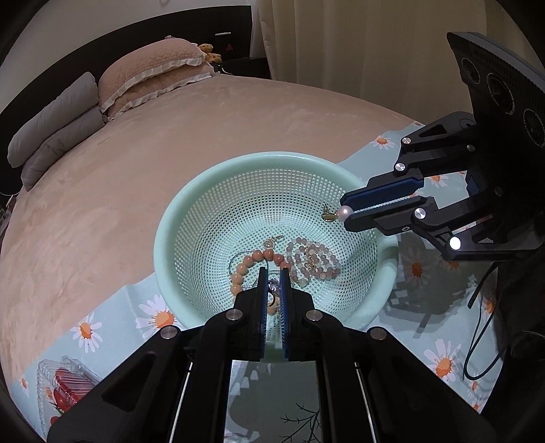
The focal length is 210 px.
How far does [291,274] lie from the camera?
0.215 m

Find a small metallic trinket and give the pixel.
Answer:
(273,288)

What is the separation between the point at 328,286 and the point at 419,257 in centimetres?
13.4

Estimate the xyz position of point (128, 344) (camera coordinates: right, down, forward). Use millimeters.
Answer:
(-152, 130, 156)

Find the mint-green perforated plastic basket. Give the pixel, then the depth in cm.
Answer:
(218, 191), 22.7 cm

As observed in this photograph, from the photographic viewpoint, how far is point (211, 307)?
0.587 ft

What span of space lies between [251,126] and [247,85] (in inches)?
18.07

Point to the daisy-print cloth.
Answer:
[439,361]

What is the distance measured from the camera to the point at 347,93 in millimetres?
1065

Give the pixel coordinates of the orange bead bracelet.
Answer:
(254, 261)

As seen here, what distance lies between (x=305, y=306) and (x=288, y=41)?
63.40 inches

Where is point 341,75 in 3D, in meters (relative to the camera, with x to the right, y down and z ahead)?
(0.426, -0.899, 1.011)

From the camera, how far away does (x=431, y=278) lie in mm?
201

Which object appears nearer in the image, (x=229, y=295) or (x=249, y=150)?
(x=229, y=295)

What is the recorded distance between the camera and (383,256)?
0.150 meters

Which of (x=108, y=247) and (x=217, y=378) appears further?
(x=108, y=247)

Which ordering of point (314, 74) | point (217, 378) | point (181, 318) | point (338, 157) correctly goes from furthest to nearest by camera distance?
1. point (314, 74)
2. point (338, 157)
3. point (181, 318)
4. point (217, 378)

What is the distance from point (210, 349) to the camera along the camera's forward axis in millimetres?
60

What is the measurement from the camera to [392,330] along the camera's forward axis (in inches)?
6.72

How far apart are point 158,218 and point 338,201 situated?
0.796 ft

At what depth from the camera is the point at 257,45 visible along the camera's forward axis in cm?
128.1
